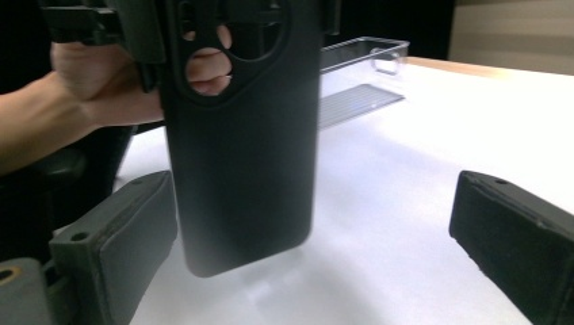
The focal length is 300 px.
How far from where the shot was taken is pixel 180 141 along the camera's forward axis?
11.9cm

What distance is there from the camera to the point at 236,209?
0.478 feet

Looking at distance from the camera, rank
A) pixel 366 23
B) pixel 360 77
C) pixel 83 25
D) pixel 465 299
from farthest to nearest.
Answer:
pixel 366 23 > pixel 360 77 > pixel 465 299 > pixel 83 25

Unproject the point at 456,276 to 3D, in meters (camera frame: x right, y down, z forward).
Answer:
(0.098, 0.066, 0.169)

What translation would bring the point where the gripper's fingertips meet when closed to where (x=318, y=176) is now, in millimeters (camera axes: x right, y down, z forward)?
(22, 7, 170)

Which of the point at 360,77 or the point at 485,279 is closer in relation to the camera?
the point at 485,279

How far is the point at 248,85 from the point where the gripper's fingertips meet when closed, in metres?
0.046

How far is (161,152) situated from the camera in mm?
409

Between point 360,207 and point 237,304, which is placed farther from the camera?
point 360,207

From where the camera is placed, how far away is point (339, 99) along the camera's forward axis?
1.169 feet

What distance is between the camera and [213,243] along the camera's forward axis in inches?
5.83

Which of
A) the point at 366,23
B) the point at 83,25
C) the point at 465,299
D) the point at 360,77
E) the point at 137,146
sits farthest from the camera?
the point at 366,23

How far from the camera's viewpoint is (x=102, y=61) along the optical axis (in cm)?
18.0

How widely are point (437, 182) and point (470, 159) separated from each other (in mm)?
46

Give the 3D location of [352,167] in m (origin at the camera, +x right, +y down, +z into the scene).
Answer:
(0.064, 0.005, 0.286)

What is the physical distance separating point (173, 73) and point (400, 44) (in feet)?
1.137

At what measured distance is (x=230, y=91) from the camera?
4.70 inches

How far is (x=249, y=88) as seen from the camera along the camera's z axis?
12.2cm

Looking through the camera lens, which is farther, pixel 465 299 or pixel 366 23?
pixel 366 23

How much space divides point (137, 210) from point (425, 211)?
0.203m

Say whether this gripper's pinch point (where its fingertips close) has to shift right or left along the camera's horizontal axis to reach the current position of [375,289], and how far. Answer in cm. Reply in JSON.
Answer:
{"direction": "right", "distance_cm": 4.4}

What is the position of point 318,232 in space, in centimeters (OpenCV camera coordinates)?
(2.4, 5.3, 22.1)

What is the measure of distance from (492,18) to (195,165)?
167.8 centimetres

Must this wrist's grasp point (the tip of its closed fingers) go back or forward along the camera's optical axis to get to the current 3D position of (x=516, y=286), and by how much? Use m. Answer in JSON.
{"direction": "back", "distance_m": 0.042}

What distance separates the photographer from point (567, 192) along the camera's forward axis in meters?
0.205

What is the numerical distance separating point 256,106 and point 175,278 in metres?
0.153

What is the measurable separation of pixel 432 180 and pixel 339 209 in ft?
0.271
